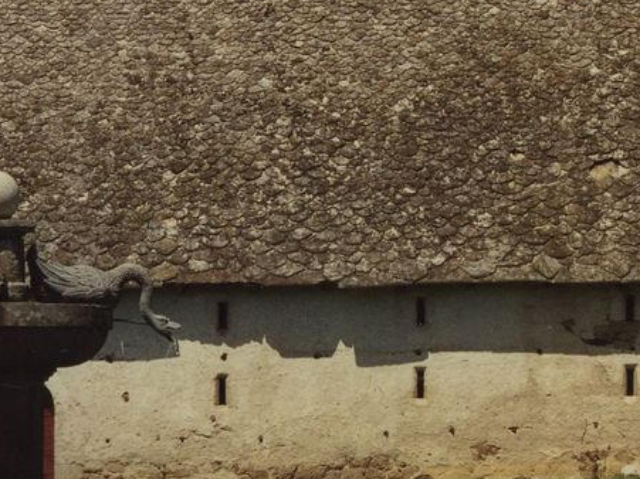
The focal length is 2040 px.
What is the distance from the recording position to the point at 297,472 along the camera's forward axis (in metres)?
28.2

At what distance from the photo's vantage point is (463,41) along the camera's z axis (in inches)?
1214

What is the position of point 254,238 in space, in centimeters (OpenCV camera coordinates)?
(-90, -1, 2810)

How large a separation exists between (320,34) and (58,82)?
13.2ft

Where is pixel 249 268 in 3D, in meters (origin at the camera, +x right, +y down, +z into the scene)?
(-0.96, 0.39, 27.68)

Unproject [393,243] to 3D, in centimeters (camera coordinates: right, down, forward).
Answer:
(101, 5, 2805)

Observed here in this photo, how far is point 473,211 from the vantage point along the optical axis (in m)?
28.4

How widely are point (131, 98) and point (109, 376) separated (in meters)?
4.38

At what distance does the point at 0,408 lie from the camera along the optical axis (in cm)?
1414

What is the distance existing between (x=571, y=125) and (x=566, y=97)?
595 mm

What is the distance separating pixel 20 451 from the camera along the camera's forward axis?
14.2 meters

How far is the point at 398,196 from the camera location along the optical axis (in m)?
28.6

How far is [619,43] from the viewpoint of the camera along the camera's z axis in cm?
3061

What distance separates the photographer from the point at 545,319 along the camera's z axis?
2817 cm

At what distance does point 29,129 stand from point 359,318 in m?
5.73

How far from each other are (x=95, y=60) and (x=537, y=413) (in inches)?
338

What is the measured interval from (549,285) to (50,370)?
1479 cm

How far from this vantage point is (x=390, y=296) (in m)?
28.2
